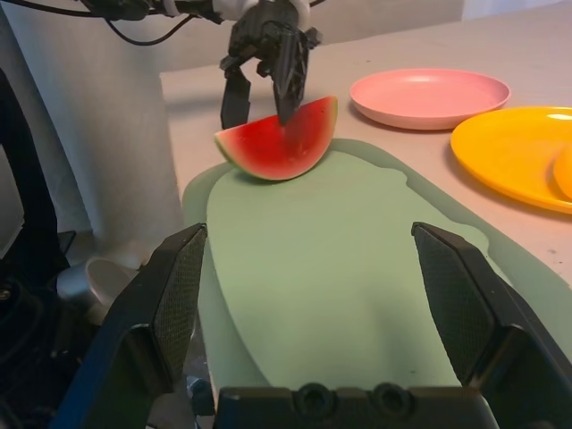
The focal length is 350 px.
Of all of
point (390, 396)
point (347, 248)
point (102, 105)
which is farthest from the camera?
point (102, 105)

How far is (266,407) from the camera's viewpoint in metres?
0.061

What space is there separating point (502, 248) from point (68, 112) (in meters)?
1.115

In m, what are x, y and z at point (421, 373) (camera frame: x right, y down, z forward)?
(0.070, 0.080, 0.176)

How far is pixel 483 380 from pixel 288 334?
0.131m

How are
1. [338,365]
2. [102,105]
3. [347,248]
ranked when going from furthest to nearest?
1. [102,105]
2. [347,248]
3. [338,365]

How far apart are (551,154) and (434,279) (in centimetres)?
29.3

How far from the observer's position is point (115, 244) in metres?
1.266

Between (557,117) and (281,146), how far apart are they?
0.290m

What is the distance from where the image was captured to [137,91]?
96.7 centimetres

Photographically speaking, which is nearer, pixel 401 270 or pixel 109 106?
pixel 401 270

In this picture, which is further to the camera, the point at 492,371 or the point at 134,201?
the point at 134,201

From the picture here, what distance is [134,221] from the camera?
3.985ft

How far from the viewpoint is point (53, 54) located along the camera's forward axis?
0.902 metres

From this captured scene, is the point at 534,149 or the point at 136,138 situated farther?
the point at 136,138

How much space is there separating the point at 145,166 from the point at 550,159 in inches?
40.98

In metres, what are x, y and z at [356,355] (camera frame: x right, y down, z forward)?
(0.040, 0.076, 0.188)

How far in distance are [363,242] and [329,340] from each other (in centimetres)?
8.4

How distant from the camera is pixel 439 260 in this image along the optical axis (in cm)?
10.9

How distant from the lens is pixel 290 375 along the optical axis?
0.601 feet

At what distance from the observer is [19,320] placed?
0.335 meters

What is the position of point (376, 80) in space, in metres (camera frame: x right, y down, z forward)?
(0.137, -0.192, 0.505)

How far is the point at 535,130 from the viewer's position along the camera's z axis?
34.8 cm
